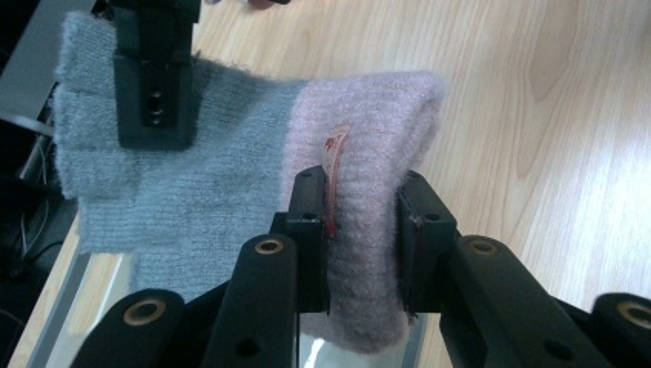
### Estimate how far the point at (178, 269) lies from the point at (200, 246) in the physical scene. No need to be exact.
11 mm

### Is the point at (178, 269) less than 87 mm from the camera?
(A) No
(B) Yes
(A)

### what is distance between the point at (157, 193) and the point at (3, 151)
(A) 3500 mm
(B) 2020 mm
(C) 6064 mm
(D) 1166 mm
(B)

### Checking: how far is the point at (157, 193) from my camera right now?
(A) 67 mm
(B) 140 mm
(B)

